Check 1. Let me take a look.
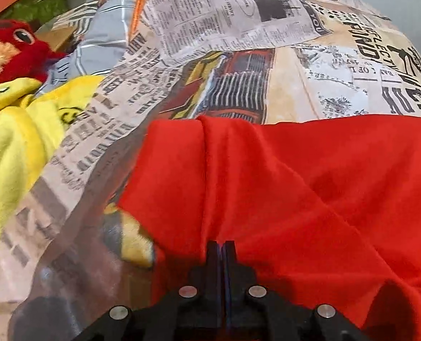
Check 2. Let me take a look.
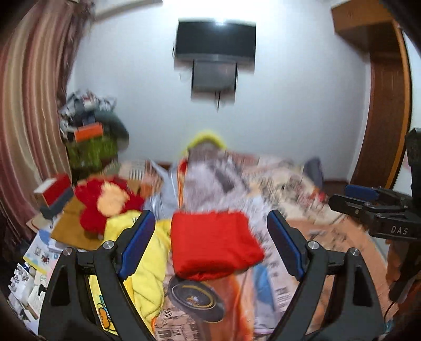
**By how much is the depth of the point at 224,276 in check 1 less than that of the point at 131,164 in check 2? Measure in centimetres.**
94.0 centimetres

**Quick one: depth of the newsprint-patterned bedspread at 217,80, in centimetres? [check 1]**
21.7 centimetres

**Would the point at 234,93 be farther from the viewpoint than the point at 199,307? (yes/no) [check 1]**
Yes

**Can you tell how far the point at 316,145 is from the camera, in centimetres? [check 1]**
13.2 centimetres

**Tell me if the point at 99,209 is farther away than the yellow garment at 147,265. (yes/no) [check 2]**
Yes

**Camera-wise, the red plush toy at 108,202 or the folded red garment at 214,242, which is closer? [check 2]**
The folded red garment

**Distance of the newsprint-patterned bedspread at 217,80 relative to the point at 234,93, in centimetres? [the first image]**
2.6 centimetres

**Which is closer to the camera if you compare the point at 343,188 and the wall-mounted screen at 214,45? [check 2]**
The wall-mounted screen at 214,45

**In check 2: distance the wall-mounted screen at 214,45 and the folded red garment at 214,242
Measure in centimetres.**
150.5 centimetres

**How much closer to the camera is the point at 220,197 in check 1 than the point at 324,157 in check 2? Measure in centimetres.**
154.5 centimetres

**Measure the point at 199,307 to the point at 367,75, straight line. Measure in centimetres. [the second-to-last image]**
27.1 centimetres

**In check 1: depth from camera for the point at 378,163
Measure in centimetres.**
11.8 centimetres

